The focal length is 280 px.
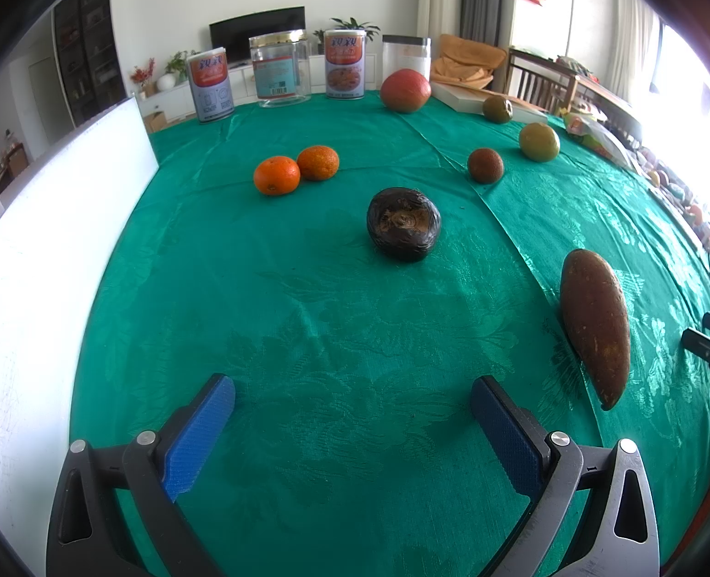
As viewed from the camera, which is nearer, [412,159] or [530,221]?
[530,221]

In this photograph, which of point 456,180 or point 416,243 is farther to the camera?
point 456,180

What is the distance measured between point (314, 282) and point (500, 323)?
0.10 m

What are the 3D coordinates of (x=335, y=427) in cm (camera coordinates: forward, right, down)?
(10.2, -0.7, 5.5)

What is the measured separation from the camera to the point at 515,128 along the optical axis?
34.5 centimetres

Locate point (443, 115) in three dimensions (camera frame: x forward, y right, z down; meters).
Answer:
(0.338, 0.127, -0.249)

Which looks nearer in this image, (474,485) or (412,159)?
(474,485)

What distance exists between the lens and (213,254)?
6.32 inches

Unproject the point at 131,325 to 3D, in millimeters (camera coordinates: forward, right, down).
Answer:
(128, -132, 21)

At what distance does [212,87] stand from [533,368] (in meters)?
0.49

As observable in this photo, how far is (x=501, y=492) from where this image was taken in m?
0.08

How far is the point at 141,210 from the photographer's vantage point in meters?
0.20

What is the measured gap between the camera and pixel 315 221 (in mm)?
179

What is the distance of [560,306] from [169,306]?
22.9 centimetres

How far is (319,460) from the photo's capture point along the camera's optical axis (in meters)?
0.09

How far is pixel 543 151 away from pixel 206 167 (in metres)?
0.36

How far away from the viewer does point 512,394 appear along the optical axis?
0.354 ft

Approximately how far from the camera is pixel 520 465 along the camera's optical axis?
0.06m

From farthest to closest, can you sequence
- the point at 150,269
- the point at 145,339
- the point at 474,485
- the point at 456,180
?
the point at 456,180, the point at 150,269, the point at 145,339, the point at 474,485

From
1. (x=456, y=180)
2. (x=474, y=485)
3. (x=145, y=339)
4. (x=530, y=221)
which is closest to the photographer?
(x=474, y=485)

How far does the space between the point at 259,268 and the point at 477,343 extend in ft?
0.40

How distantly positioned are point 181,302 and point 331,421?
0.10 meters

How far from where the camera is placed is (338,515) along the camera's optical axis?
0.08m
